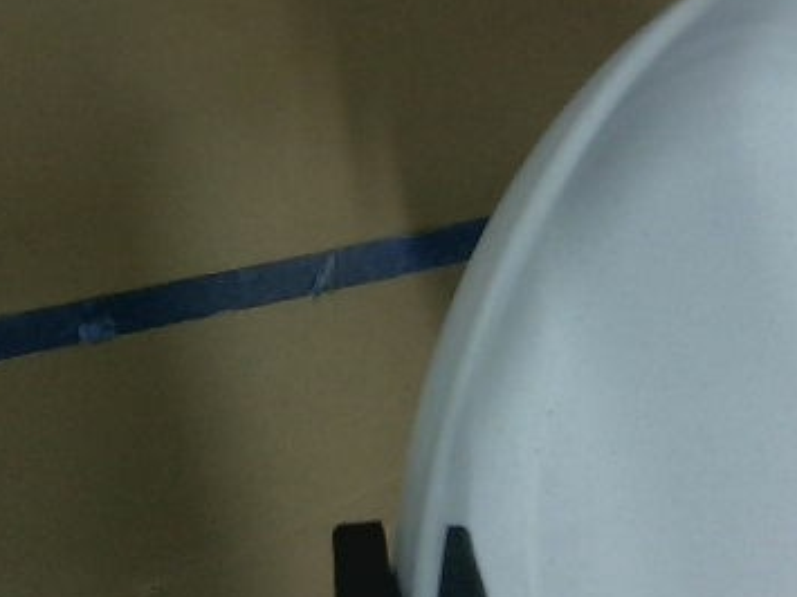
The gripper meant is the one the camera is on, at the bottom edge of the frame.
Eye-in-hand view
the plate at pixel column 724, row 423 approach depth from fingertips: 5 cm
lateral gap from the gripper to the plate: 7 cm right
